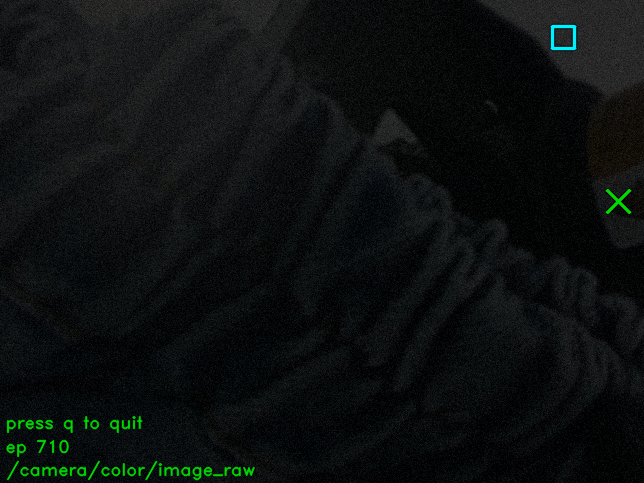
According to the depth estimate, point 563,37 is 58.2 cm from the camera.
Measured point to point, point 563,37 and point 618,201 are 39.0 cm apart.
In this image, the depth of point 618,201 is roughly 21.2 cm.
